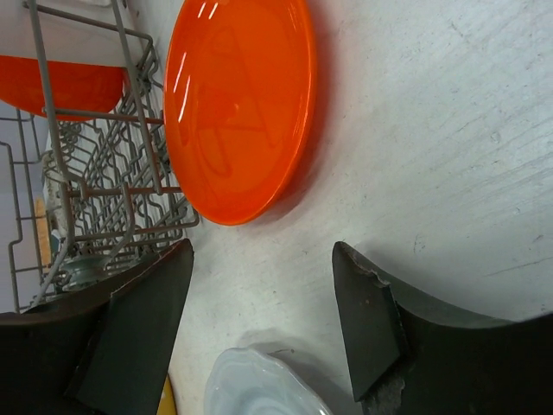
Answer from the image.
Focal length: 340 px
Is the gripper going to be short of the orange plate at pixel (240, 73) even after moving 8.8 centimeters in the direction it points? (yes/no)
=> yes
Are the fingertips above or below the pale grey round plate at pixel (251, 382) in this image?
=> above
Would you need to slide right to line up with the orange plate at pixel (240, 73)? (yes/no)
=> no
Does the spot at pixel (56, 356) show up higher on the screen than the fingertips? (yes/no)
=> no
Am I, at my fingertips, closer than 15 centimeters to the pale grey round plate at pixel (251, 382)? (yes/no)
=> yes
